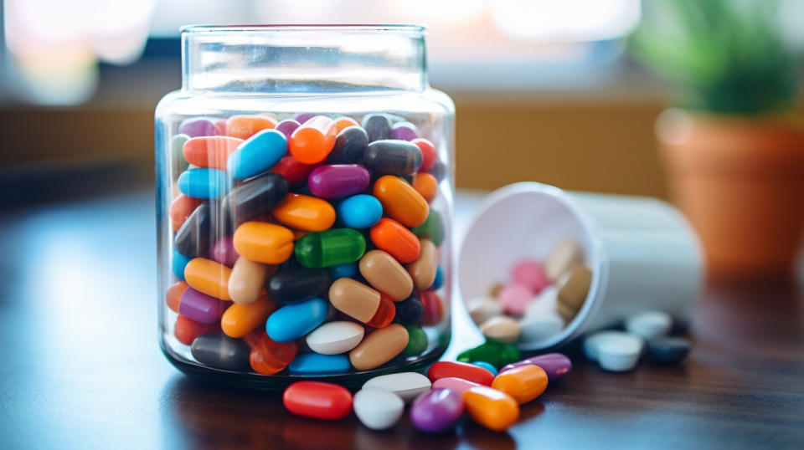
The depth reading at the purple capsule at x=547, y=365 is 0.354 metres.
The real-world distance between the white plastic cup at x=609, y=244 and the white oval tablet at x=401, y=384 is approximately 0.100 metres.
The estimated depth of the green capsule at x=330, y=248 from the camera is 0.327 metres.
